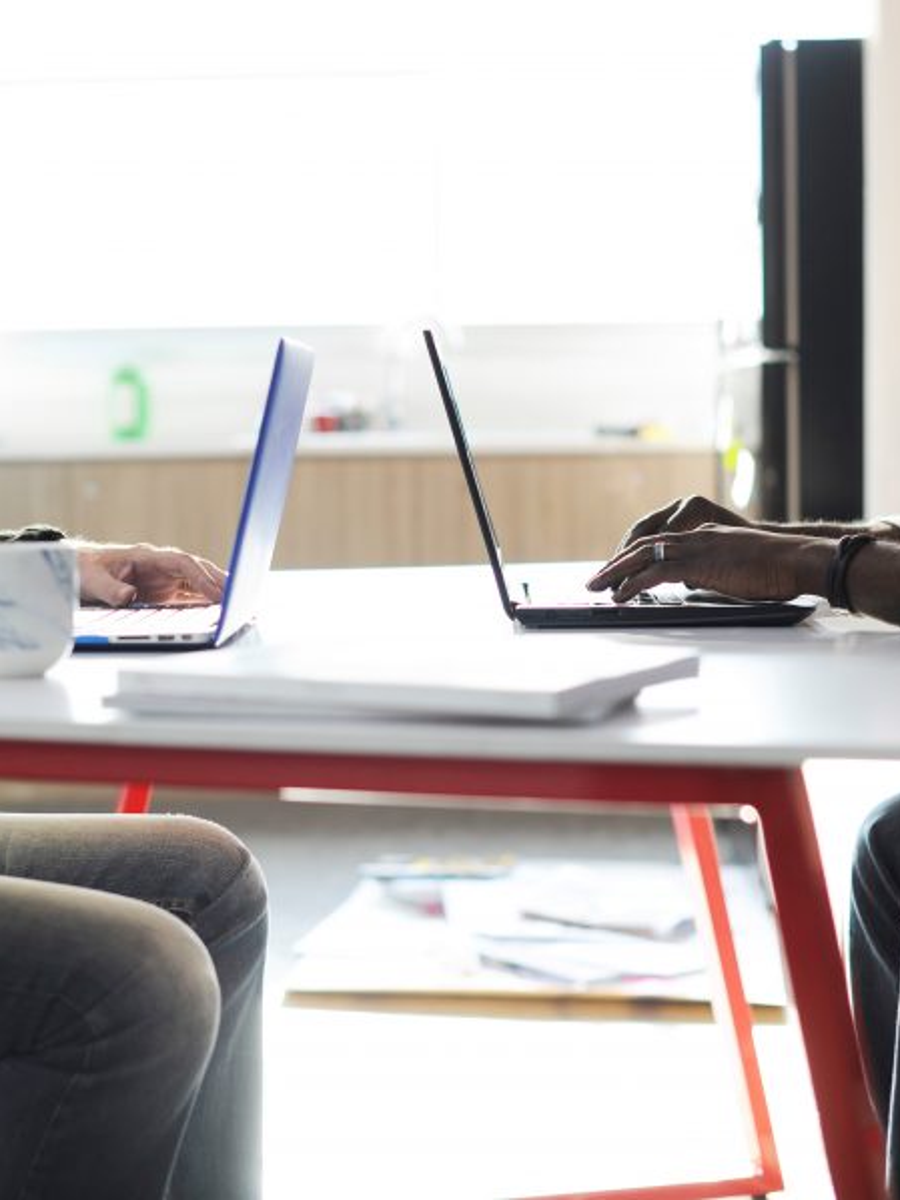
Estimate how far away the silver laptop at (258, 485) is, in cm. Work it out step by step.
Opposite edges: (305, 346), (79, 650)
Physical size: about 27.9 cm
Size in the image = sqrt((305 - 79)^2 + (650 - 346)^2) = 379 px
Focal length: about 3750 px
Distance = focal length * physical size / size in the image = 3750 * 27.9 / 379 = 276.1 cm
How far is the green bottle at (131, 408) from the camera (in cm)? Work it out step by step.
Opposite edges: (131, 365), (131, 442)
Physical size: about 13.5 cm
Size in the image = 442 - 365 = 77 px
Distance = focal length * physical size / size in the image = 3750 * 13.5 / 77 = 657.5 cm
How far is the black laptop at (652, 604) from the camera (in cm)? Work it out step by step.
Opposite edges: (422, 333), (815, 612)
Physical size: about 37.5 cm
Size in the image = sqrt((815 - 422)^2 + (612 - 333)^2) = 482 px
Distance = focal length * physical size / size in the image = 3750 * 37.5 / 482 = 291.8 cm
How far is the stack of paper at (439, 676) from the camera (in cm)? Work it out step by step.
Opposite edges: (116, 676), (693, 676)
Physical size: about 37.5 cm
Size in the image = 693 - 116 = 577 px
Distance = focal length * physical size / size in the image = 3750 * 37.5 / 577 = 243.7 cm
